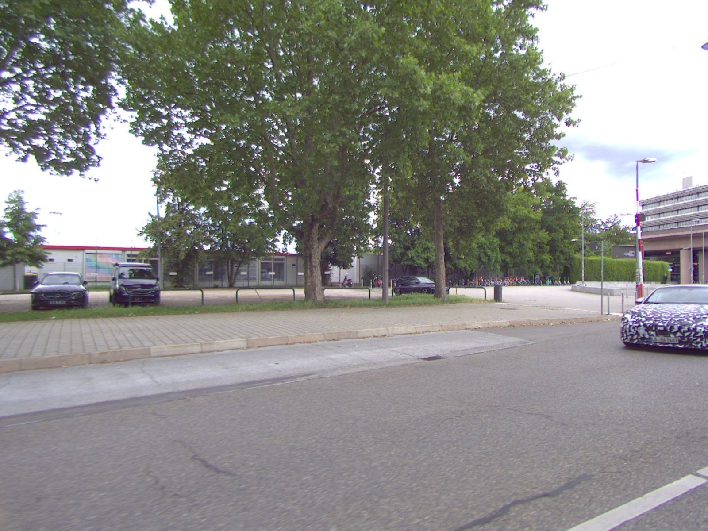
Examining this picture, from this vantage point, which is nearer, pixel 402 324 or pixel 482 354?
pixel 482 354

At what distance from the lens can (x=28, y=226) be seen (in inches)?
1207

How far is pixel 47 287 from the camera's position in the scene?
1701 centimetres

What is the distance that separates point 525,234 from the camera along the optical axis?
2187 inches

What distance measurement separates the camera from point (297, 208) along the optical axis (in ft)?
58.5

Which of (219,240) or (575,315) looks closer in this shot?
(575,315)

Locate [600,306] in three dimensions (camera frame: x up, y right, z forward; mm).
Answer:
(-1907, 11921, 21075)

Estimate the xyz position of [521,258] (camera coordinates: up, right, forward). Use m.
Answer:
(0.88, 21.96, 56.96)

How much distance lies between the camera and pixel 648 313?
9.77 meters

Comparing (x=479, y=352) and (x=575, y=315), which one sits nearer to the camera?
(x=479, y=352)

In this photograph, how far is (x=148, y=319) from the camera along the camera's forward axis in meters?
12.1

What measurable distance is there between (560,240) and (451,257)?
20.6 meters

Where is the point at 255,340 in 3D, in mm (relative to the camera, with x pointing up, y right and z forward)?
(-1615, -2203, 9730)

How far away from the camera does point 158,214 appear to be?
35.8 metres

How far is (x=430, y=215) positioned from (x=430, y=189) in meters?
3.68

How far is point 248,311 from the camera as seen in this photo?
15.2m

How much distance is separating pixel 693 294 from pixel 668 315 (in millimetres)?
3762

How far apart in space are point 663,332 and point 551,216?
53.8 meters

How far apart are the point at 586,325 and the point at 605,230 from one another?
75.4 m

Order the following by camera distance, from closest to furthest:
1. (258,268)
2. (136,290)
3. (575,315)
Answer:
(575,315)
(136,290)
(258,268)

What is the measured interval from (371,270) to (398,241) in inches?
212

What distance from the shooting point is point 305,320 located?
40.1 ft

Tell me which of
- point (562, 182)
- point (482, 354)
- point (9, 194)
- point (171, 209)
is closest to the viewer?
point (482, 354)
